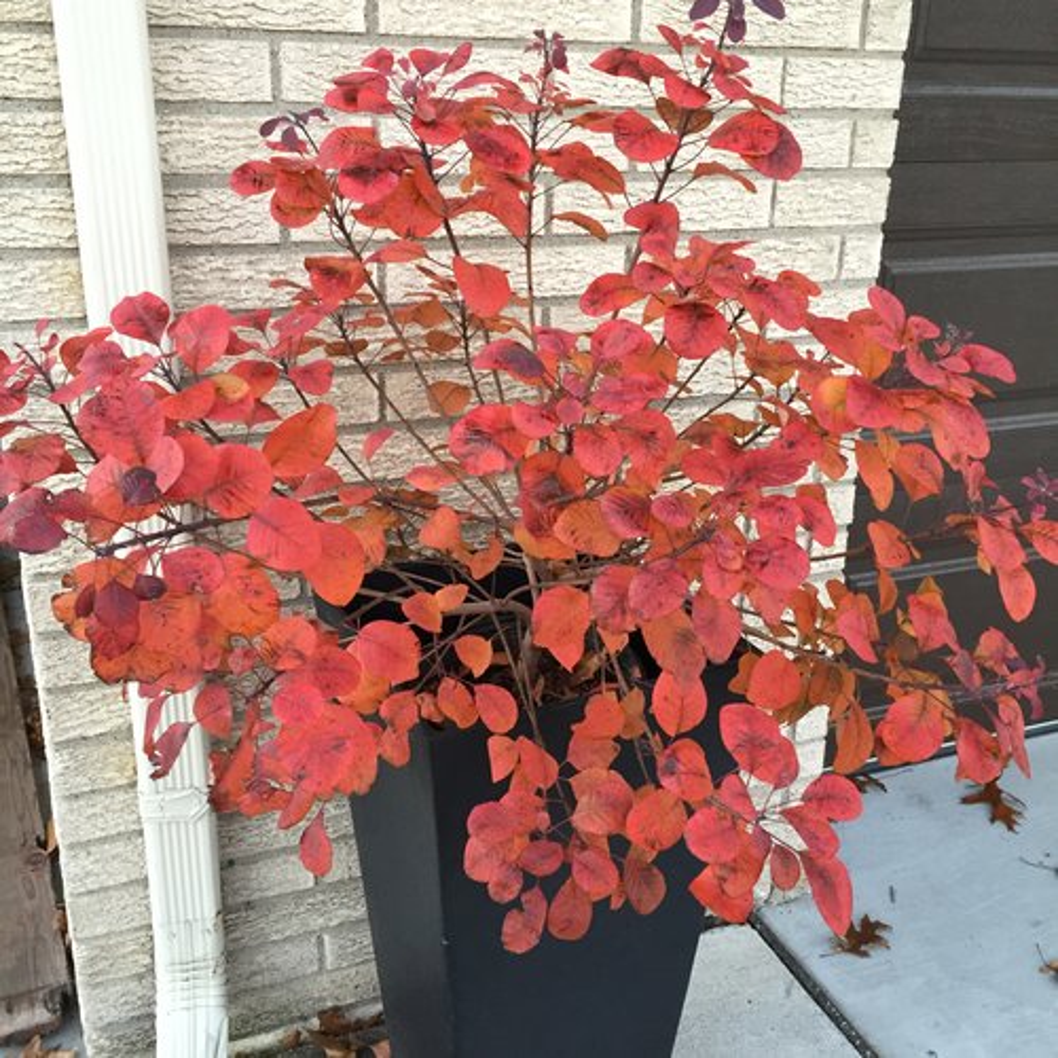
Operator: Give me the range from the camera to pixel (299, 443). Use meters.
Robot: 1.173 meters
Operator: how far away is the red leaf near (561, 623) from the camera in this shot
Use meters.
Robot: 1.263 meters
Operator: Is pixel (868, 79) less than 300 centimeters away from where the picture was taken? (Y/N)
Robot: Y
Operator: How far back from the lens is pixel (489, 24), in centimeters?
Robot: 153.2 centimeters
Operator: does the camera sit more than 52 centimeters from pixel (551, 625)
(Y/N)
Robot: Y
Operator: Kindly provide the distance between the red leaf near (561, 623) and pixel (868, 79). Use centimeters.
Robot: 72.3 centimeters
